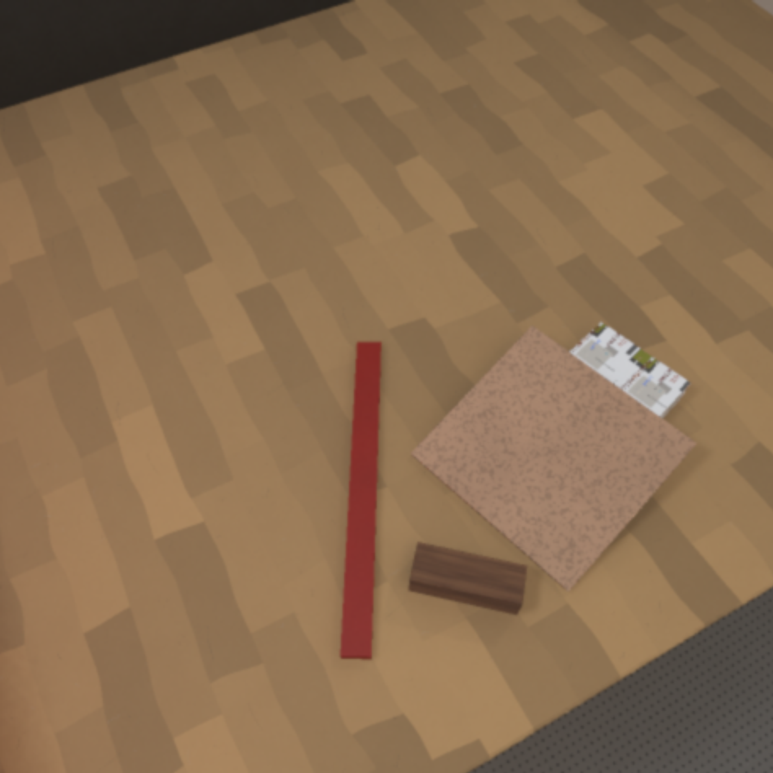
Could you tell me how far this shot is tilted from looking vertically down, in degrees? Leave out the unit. 33
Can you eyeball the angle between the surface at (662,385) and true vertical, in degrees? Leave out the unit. 90
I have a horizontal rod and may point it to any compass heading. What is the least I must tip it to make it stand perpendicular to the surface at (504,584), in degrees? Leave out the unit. 90
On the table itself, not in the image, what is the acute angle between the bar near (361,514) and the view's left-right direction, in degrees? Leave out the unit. 89
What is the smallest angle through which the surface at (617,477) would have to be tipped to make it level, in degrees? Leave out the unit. 13
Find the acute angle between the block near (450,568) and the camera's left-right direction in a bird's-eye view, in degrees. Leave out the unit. 13
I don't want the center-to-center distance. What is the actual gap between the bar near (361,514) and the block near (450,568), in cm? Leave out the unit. 2.6
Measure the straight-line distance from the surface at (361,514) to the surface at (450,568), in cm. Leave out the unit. 8.6
